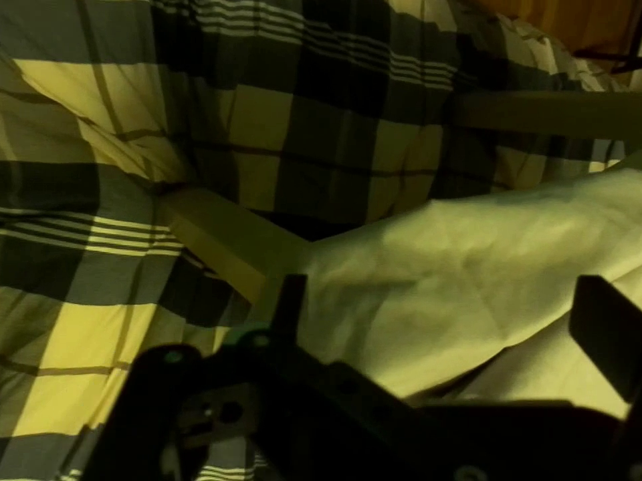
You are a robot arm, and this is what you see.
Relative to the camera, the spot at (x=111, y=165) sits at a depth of 53.6 centimeters.
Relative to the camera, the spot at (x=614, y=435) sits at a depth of 8.1 centimeters.
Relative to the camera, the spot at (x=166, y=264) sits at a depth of 59.9 centimeters.
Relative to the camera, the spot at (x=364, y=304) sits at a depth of 24.9 centimeters.
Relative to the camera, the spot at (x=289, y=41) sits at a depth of 58.9 centimeters.
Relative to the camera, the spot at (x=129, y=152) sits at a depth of 54.3 centimeters.
